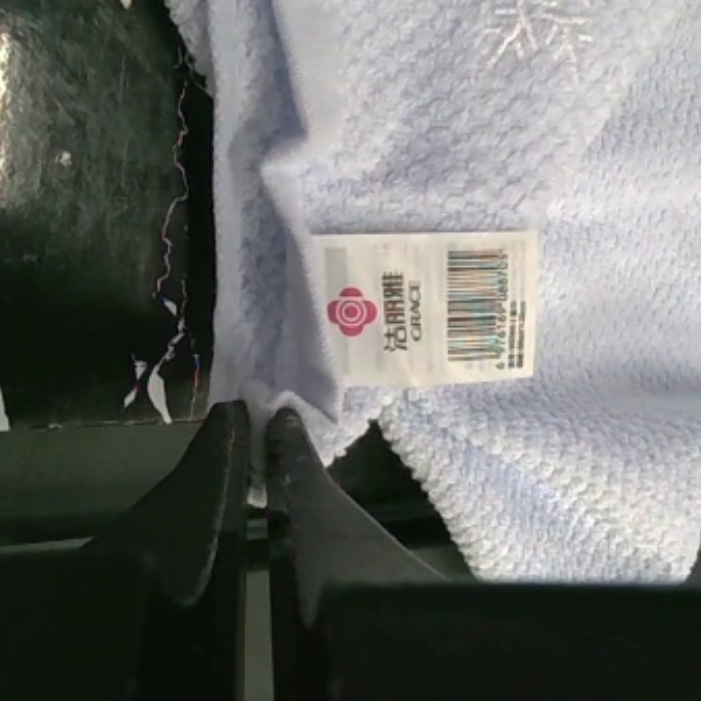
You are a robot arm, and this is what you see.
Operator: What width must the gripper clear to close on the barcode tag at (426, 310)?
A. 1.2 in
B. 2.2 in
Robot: A
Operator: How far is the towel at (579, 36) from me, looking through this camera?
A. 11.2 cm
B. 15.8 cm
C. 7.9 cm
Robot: B
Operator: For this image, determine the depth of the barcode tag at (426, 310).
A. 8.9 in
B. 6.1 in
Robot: B
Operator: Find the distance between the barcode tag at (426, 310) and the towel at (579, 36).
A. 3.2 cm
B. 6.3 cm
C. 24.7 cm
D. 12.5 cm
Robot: B
